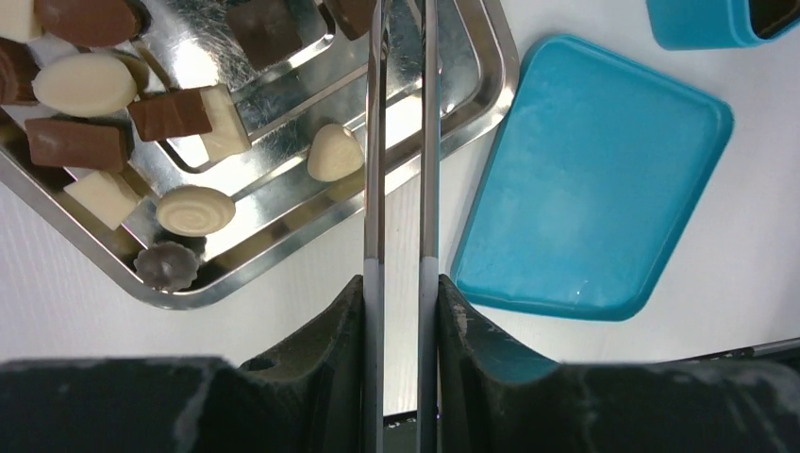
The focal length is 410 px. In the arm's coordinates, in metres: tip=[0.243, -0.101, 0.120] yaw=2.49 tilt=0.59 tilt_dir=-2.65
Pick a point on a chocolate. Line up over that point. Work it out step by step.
Chocolate: at (71, 143)
Where the gripper would land: (356, 201)
Gap right in the image ≈ -0.131 m
Gap up in the image ≈ 0.042 m
Image right, in the arm's axes = (cos(yaw), sin(yaw)) = (cos(2.49), sin(2.49)) = (-0.795, 0.606)
Image up, in the arm's axes = (-sin(yaw), cos(yaw)) = (-0.606, -0.795)
Move = gap right × image right + gap up × image up = -0.131 × (-0.795, 0.606) + 0.042 × (-0.606, -0.795) = (0.079, -0.113) m
New position = tip + move = (0.243, -0.101) + (0.079, -0.113) = (0.322, -0.214) m
Length of the move = √(0.079² + (-0.113)²) = 0.138 m
Lined up to begin with (within 0.02 m)? 0.138 ≥ 0.02, so no
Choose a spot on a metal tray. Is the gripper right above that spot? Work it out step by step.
Metal tray: at (304, 94)
Where the gripper would land: (356, 201)
Gap right in the image ≈ -0.025 m
Gap up in the image ≈ 0.060 m
Image right, in the arm's axes = (cos(yaw), sin(yaw)) = (cos(2.49), sin(2.49)) = (-0.795, 0.606)
Image up, in the arm's axes = (-sin(yaw), cos(yaw)) = (-0.606, -0.795)
Move = gap right × image right + gap up × image up = -0.025 × (-0.795, 0.606) + 0.060 × (-0.606, -0.795) = (-0.016, -0.063) m
New position = tip + move = (0.243, -0.101) + (-0.016, -0.063) = (0.227, -0.164) m
Length of the move = √((-0.016)² + (-0.063)²) = 0.065 m
Lined up (within 0.02 m)? 0.065 ≥ 0.02, so no
